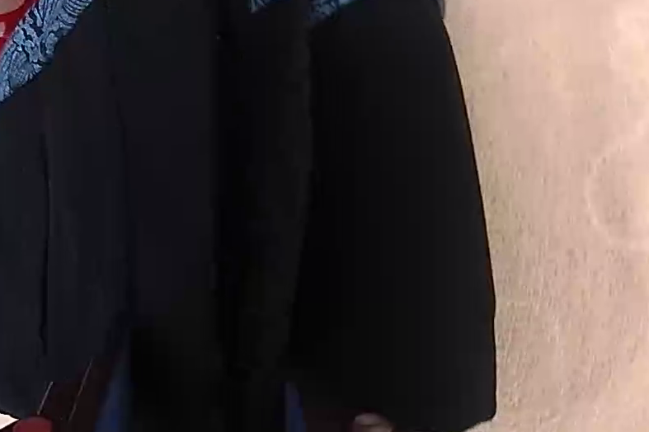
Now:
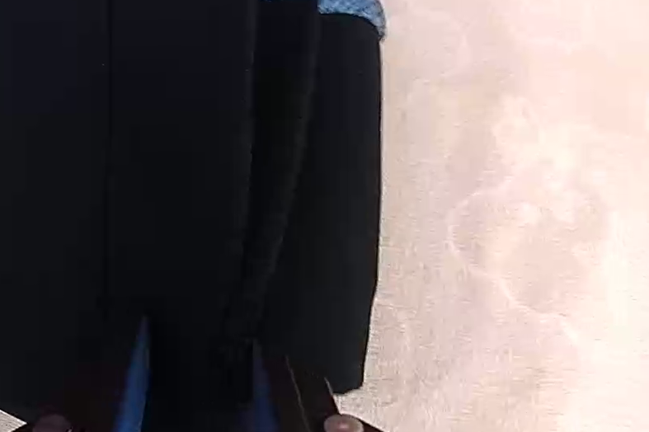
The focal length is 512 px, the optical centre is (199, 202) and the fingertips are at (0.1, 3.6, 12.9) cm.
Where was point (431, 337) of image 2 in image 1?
[586, 336]
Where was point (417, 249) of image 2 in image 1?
[557, 233]
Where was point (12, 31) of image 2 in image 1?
[82, 123]
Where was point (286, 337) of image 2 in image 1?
[390, 364]
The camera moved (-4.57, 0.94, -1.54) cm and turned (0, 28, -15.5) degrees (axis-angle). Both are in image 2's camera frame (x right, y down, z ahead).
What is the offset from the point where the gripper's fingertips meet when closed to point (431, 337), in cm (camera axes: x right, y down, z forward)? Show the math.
Same point in image 1: (586, 336)
Lens distortion: too large to triangulate
Depth ~ 15.1 cm
Right of the camera ~ 7.6 cm
Down from the camera ~ 4.4 cm
Offset = (right, down, depth) - fingertips = (7.6, 4.4, 15.1) - (0.1, 3.6, 12.9) = (7.5, 0.8, 2.2) cm
Between the fingers? no
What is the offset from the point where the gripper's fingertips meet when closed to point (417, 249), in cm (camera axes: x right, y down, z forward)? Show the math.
Same point in image 1: (557, 233)
Lens distortion: too large to triangulate
Depth ~ 15.8 cm
Right of the camera ~ 7.2 cm
Down from the camera ~ 1.6 cm
Offset = (right, down, depth) - fingertips = (7.2, 1.6, 15.8) - (0.1, 3.6, 12.9) = (7.1, -2.0, 2.9) cm
Between the fingers? no
